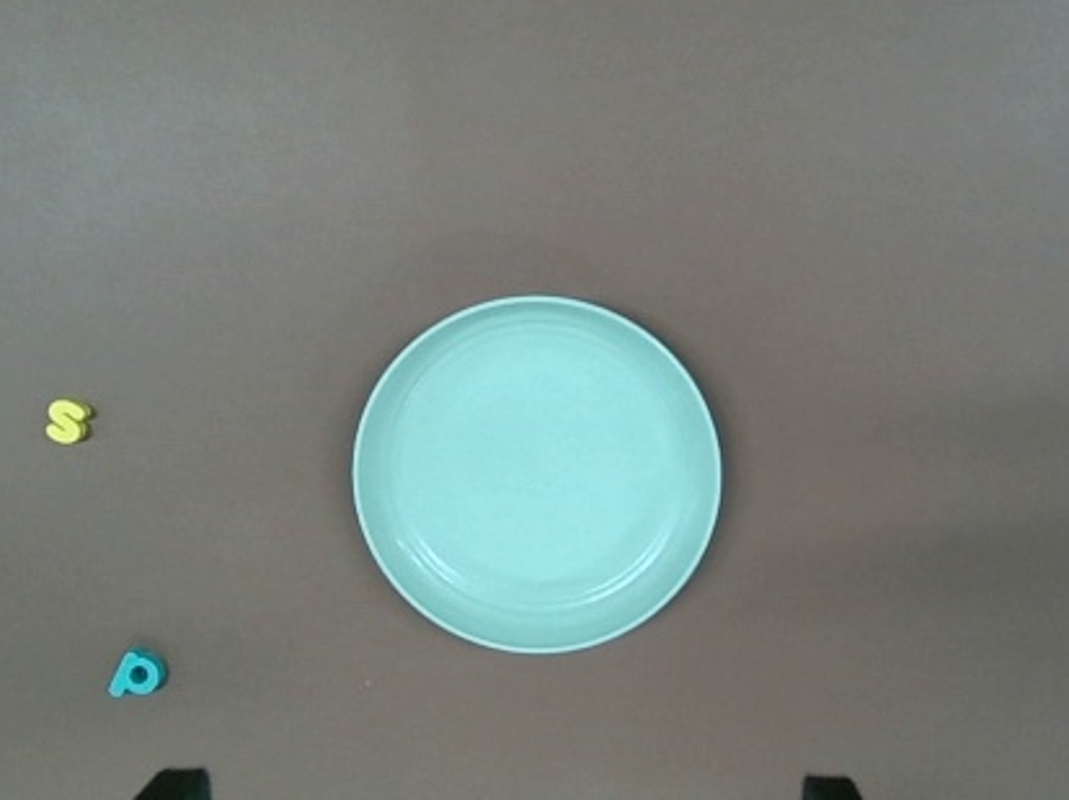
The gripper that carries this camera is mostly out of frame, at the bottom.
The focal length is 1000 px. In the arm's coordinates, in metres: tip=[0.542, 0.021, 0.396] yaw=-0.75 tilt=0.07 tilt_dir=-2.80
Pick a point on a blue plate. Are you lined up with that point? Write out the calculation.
Blue plate: at (538, 445)
Spot straight below the gripper: (578, 416)
Gap right in the image ≈ -0.022 m
Gap up in the image ≈ -0.015 m
Image right, in the arm's axes = (cos(yaw), sin(yaw)) = (cos(-0.75), sin(-0.75)) = (0.732, -0.682)
Image up, in the arm's axes = (-sin(yaw), cos(yaw)) = (0.682, 0.732)
Move = gap right × image right + gap up × image up = -0.022 × (0.732, -0.682) + (-0.015) × (0.682, 0.732) = (-0.026, 0.004) m
Target = tip + move = (0.542, 0.021) + (-0.026, 0.004) = (0.516, 0.025) m
Distance to move = √((-0.026)² + 0.004²) = 0.026 m
Lined up (within 0.02 m)? 0.026 ≥ 0.02, so no
